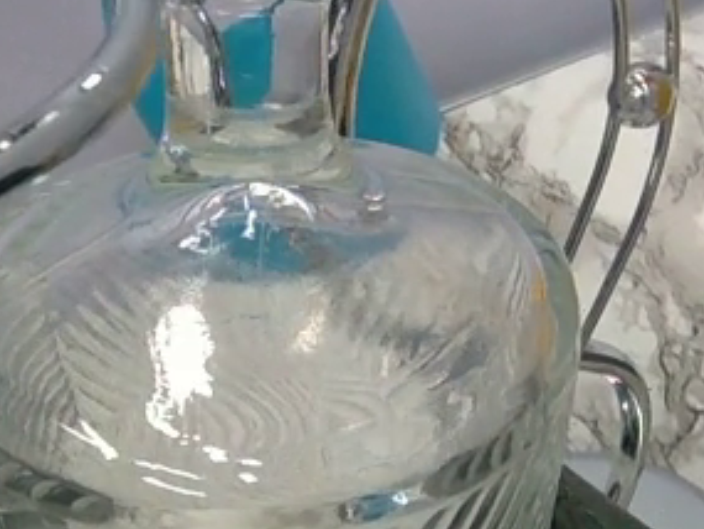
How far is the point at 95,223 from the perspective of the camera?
9.0 centimetres

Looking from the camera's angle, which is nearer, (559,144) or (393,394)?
(393,394)

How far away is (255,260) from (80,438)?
2.1 centimetres

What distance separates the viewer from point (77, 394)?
0.081 meters

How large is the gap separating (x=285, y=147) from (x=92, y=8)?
51.3 centimetres

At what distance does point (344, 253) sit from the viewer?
0.085 meters

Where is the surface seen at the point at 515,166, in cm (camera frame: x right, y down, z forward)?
(9.1, -5.4, 55.4)

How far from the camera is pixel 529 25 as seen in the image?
0.645 m

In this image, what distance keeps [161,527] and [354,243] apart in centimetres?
2.9

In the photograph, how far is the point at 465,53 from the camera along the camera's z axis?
64.4 cm

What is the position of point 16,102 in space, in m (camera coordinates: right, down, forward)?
(-0.201, -0.096, 0.585)

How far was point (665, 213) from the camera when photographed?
499 millimetres

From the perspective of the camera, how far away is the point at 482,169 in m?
0.559

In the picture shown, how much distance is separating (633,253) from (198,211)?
1.399 feet

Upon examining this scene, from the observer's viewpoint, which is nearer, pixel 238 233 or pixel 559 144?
pixel 238 233

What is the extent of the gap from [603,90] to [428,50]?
11.7 centimetres

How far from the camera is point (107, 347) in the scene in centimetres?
8.2

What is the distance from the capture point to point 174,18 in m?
0.080

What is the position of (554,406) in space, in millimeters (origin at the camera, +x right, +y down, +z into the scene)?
(20, 14, 94)

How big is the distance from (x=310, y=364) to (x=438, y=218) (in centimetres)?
2.0
